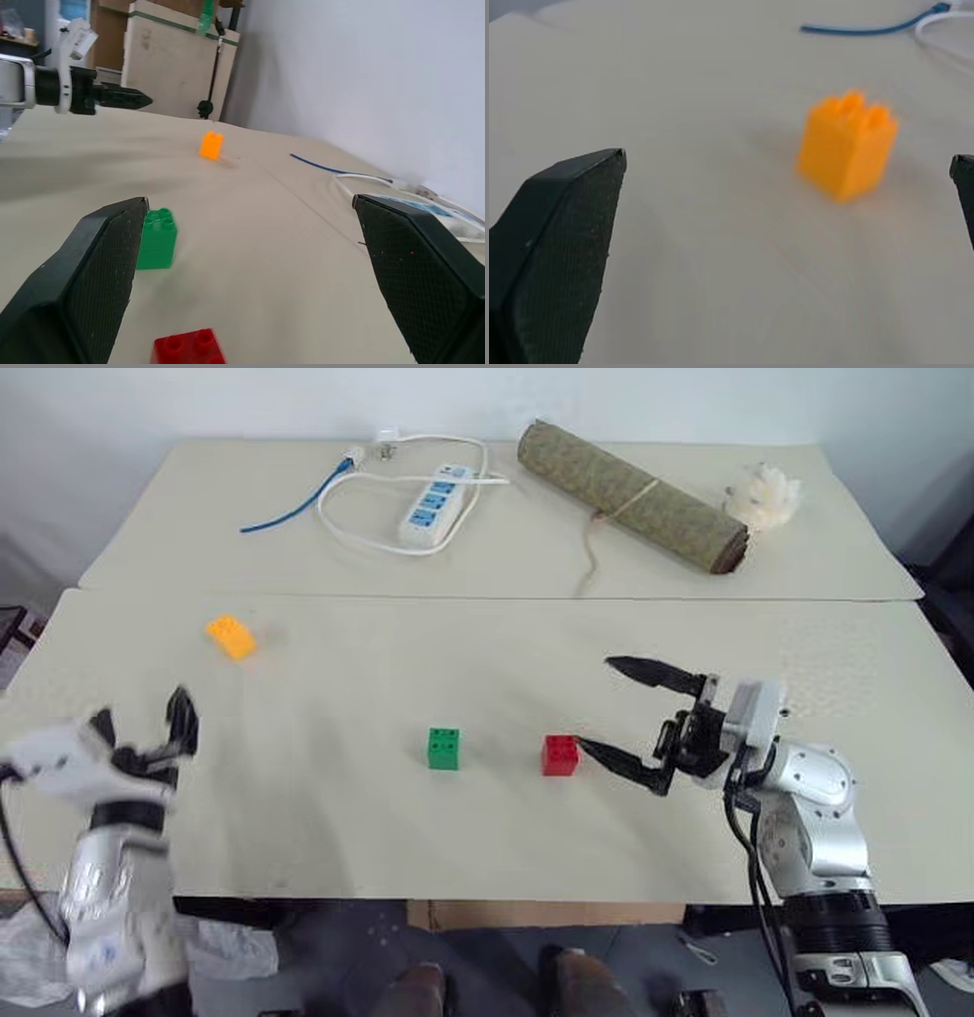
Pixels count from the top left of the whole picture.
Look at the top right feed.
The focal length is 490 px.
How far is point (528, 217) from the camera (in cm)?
6.8
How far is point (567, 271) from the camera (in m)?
0.071
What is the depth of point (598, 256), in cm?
8.5
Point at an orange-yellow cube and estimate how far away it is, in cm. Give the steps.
Pixel: (847, 144)
Opposite edges: (828, 197), (862, 94)
Size in pixels = √((862 − 828)² + (197 − 94)²) = 108 px
Physical size ≈ 5.4 cm
Depth = focal length × physical size ÷ size in pixels = 490 × 5.4 ÷ 108 = 24.5 cm
